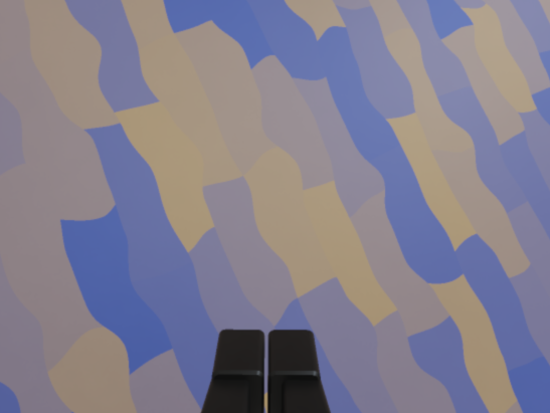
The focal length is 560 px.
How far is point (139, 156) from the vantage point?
0.156m

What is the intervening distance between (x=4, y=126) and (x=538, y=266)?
174 millimetres

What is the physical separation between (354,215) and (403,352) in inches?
1.71

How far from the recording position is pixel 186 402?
0.476 feet

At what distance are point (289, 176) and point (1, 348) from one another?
0.294 ft

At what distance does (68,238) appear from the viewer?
0.474 ft

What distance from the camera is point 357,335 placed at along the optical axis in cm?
16.6

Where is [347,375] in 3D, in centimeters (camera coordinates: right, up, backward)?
(2.1, -4.8, -16.2)

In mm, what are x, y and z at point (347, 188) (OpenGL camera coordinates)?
(23, 6, -177)

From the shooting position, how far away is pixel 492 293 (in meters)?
0.186

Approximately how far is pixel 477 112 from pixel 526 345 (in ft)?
0.269

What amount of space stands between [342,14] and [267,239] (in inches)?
3.36

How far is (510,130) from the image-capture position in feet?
0.679

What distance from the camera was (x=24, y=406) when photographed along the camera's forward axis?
132 millimetres

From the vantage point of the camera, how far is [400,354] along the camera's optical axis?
170 millimetres

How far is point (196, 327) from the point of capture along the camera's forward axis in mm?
151

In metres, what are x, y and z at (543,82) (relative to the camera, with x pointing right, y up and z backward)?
(0.104, 0.048, -0.219)
